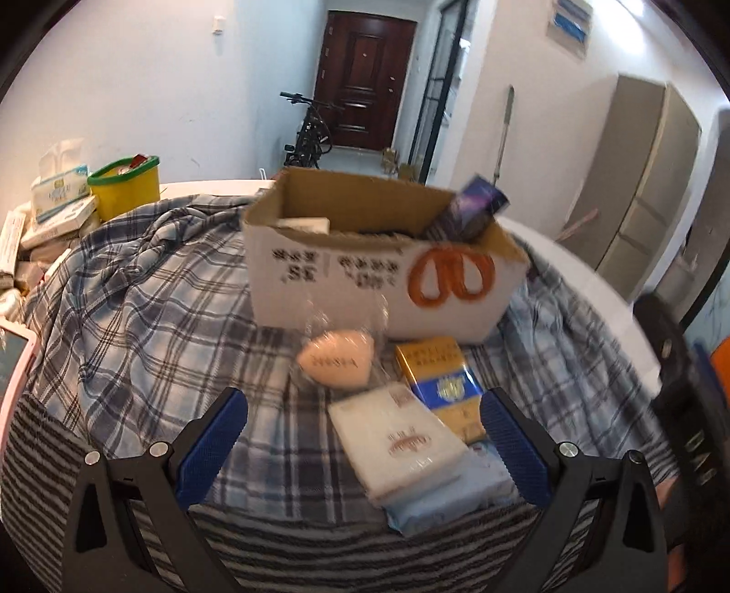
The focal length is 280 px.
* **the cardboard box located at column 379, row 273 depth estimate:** 19.2 centimetres
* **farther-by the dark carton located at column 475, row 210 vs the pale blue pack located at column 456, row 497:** 12.6 centimetres
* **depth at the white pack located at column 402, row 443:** 13.4 centimetres
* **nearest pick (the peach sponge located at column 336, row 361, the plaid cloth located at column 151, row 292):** The peach sponge
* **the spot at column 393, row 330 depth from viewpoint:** 22.8 centimetres
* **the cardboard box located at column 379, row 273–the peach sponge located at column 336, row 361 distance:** 6.6 centimetres
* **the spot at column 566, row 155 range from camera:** 121.4 centimetres
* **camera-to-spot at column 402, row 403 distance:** 16.6 centimetres
